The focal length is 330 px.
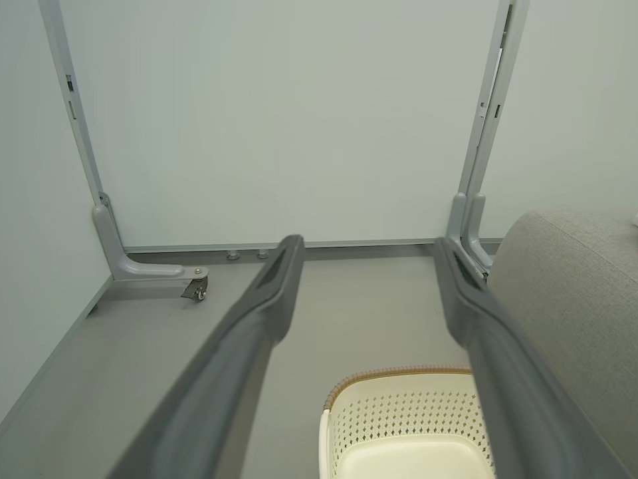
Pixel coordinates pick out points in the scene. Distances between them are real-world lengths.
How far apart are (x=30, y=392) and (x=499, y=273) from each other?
883 millimetres

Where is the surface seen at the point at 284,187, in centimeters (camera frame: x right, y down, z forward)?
(-8.9, -13.9, 89.4)

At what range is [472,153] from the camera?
34.89 inches

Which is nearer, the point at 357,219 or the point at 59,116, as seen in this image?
the point at 59,116

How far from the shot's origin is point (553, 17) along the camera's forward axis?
28.37 inches

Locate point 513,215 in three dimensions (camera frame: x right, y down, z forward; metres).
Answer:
(0.625, -0.078, 0.983)

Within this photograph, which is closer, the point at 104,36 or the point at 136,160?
the point at 104,36

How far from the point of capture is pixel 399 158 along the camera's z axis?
87.8 cm

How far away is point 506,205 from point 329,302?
0.64 metres

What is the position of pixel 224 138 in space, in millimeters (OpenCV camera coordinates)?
(-225, -245, 818)

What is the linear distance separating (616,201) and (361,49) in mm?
1005

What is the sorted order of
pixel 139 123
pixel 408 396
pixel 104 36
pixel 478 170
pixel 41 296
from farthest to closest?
1. pixel 478 170
2. pixel 139 123
3. pixel 104 36
4. pixel 41 296
5. pixel 408 396

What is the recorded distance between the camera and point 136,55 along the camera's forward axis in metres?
0.71

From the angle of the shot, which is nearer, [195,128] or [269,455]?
[269,455]

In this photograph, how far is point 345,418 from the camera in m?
0.51

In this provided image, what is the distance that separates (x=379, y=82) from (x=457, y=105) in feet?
0.73

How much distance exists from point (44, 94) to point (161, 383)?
562 millimetres

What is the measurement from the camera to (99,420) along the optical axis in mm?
614

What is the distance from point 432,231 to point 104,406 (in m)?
0.89

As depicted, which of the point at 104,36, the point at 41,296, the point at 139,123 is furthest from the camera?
the point at 139,123

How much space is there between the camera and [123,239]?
0.93 metres

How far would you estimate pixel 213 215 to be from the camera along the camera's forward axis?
3.001 feet

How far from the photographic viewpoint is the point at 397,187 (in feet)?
3.01
